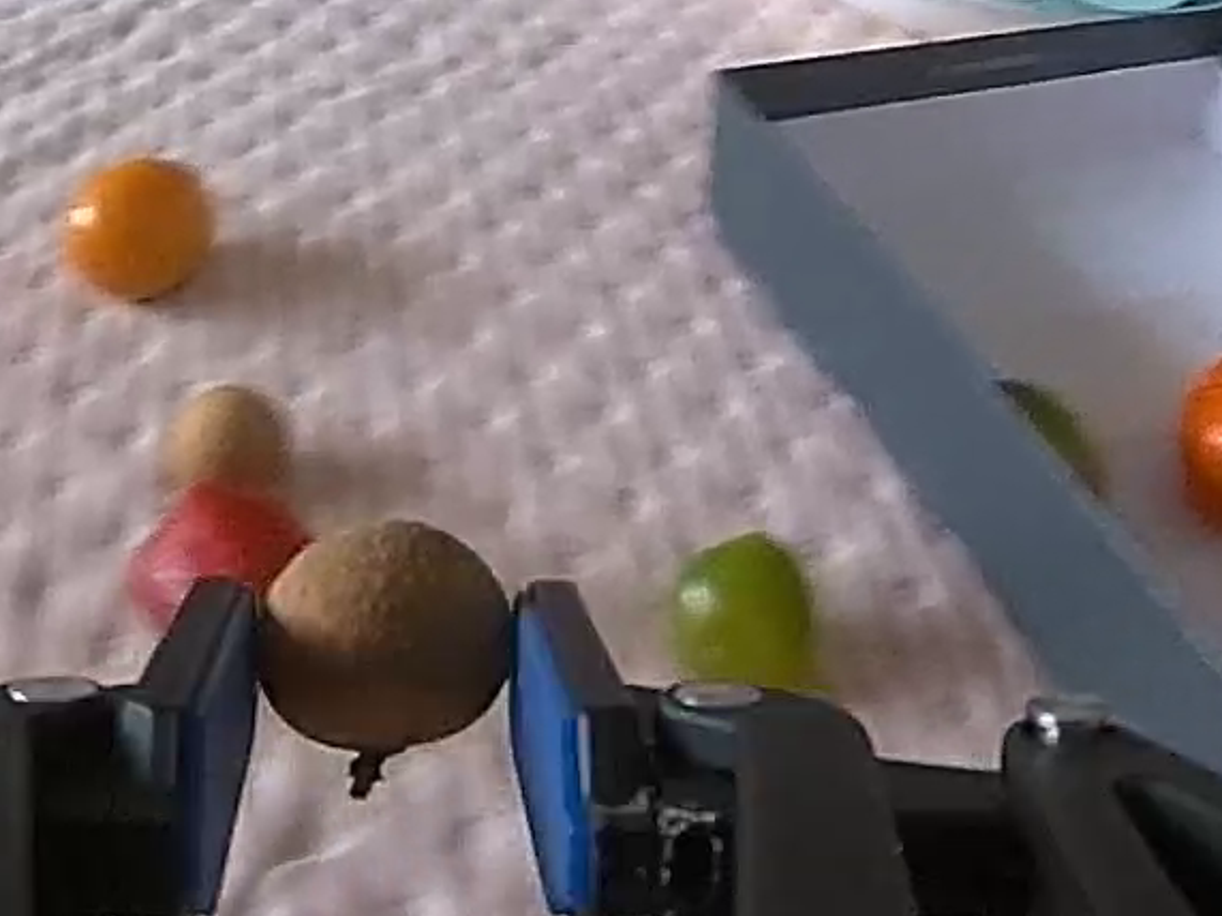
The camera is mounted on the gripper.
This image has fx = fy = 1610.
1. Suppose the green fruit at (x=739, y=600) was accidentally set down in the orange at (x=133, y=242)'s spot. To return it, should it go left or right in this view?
Right.
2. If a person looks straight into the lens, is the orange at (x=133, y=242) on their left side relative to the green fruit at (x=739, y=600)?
No.
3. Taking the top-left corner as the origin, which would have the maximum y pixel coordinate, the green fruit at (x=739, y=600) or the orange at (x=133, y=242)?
The green fruit.
